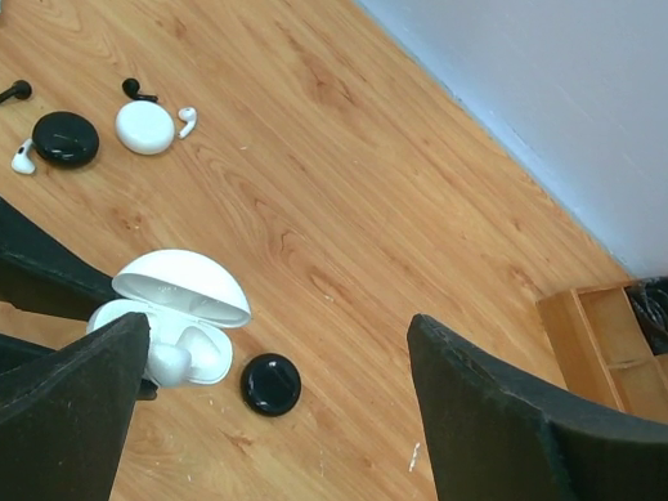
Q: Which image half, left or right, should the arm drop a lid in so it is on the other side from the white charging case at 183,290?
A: right
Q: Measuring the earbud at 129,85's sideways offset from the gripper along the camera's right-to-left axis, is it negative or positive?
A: positive
